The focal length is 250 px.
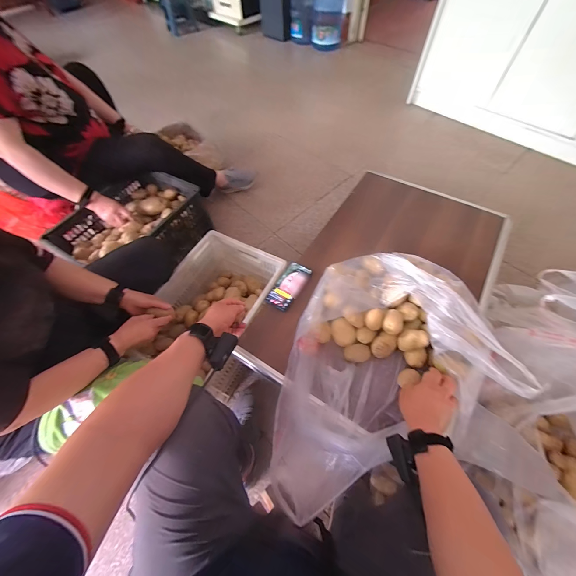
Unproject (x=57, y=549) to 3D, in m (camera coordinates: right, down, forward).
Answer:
(-0.189, 0.214, 0.208)

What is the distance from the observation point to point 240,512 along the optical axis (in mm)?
416

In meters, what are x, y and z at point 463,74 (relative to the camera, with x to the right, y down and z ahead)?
(1.087, -1.323, 1.568)

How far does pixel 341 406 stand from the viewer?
1.959 feet

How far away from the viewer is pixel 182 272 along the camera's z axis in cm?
84.7

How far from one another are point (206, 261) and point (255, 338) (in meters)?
0.388

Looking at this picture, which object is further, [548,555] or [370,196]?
[370,196]

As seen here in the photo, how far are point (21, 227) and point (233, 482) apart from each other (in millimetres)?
1546

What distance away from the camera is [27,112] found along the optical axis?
772 mm

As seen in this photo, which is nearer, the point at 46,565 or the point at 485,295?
the point at 46,565

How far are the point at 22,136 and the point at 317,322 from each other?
101.6 cm

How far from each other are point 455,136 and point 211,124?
166.5 centimetres

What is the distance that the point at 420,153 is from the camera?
5.146 ft

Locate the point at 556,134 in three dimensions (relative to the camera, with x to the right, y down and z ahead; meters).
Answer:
(1.532, -0.877, 1.449)

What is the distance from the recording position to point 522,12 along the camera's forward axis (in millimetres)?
1279

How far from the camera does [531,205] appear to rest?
1283 mm

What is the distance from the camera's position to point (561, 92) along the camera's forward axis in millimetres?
1347

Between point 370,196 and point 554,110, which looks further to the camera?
point 554,110

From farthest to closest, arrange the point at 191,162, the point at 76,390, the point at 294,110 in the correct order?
the point at 294,110 > the point at 191,162 > the point at 76,390

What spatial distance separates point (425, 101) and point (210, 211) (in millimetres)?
1706

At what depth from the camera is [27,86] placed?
761mm

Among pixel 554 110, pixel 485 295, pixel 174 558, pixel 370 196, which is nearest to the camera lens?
pixel 174 558

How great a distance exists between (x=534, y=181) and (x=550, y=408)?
1.305 m
